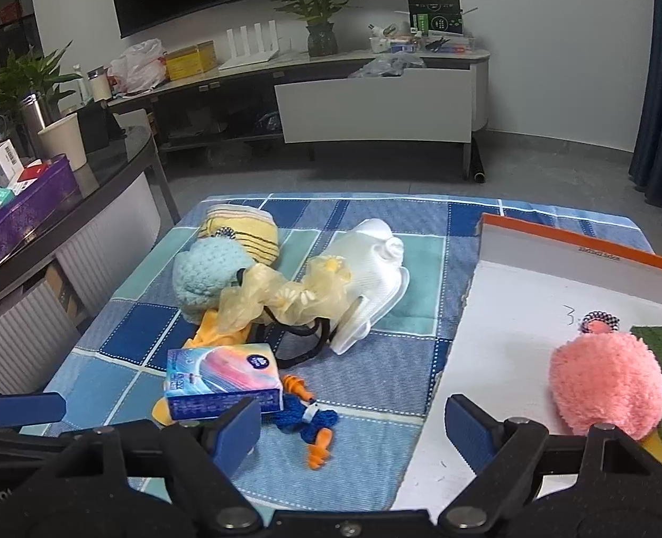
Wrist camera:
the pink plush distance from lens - 16.4 cm
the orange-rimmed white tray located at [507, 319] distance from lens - 28.4 cm
